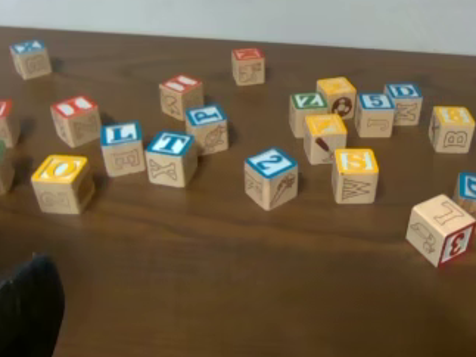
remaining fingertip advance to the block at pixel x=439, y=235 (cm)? 16.8
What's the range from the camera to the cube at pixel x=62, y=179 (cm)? 32.6
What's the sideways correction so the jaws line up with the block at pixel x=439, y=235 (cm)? 8.5 to the right
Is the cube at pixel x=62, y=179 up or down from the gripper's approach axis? down
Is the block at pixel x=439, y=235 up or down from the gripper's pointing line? down
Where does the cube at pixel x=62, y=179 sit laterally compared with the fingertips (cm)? 16.3 to the left
